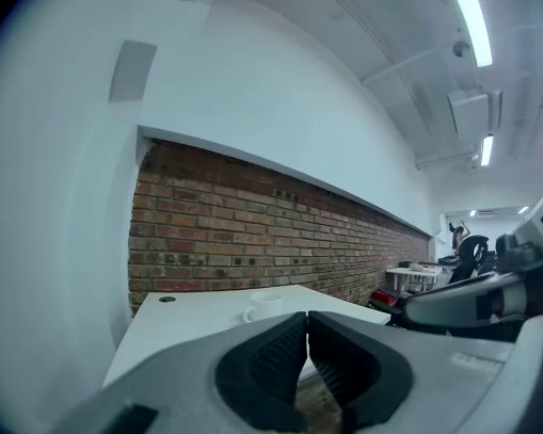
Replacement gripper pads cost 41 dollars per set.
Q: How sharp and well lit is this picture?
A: It is lit by overhead tube lights but looks soft and slightly hazy.
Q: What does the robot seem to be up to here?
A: The gripper seems to be positioned near a white table, perhaps to reach for the mug on it.
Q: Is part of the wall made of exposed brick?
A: Yes, it is.
Q: Need to know the nearer one: the spot at pixel 285,167 or the spot at pixel 370,220.
A: The spot at pixel 285,167.
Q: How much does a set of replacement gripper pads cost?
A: 41 dollars
Q: Are the camera and the cup located at 265,307 less than 2 feet apart?
A: Yes.
